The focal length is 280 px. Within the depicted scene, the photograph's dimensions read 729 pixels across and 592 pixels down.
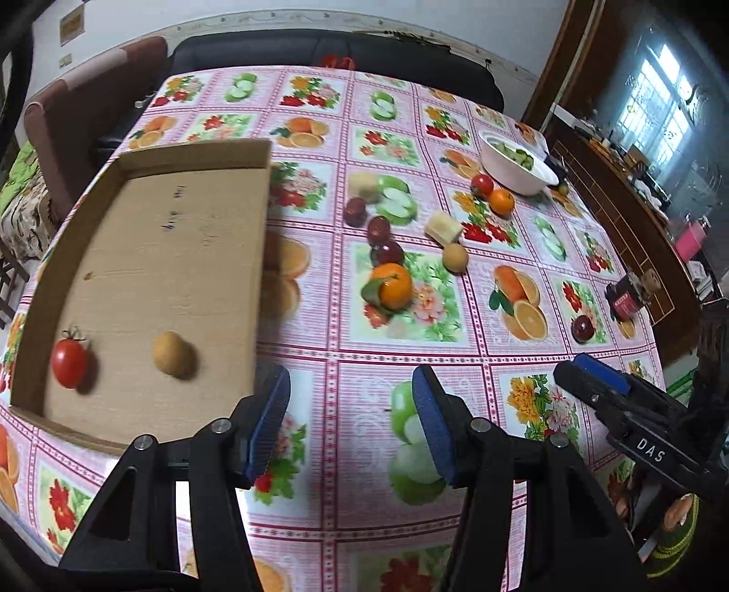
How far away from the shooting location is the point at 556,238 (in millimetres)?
332

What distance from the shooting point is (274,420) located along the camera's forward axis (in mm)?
90

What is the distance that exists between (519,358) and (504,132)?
51.3 cm

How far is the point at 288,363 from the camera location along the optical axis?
0.182m

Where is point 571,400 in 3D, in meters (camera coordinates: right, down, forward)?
(0.212, 0.098, 0.193)

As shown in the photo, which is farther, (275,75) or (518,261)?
(275,75)

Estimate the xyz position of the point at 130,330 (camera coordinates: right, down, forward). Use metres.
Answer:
(-0.164, 0.024, 0.161)

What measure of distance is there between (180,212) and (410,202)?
244 mm

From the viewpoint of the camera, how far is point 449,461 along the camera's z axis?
68 millimetres

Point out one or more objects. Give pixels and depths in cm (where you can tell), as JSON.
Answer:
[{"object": "round brown fruit", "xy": [171, 354], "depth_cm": 14.2}, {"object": "cardboard box", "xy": [151, 273], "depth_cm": 18.9}, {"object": "red tomato", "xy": [68, 364]}]

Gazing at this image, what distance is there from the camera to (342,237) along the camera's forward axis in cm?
25.2

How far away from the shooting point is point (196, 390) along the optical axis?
0.505 feet

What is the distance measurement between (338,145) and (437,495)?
392 millimetres

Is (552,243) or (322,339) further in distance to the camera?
(552,243)

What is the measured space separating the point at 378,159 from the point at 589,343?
0.353m

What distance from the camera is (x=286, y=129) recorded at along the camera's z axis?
0.337m

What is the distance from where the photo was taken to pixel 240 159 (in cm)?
27.0

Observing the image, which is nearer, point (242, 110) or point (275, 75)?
point (242, 110)
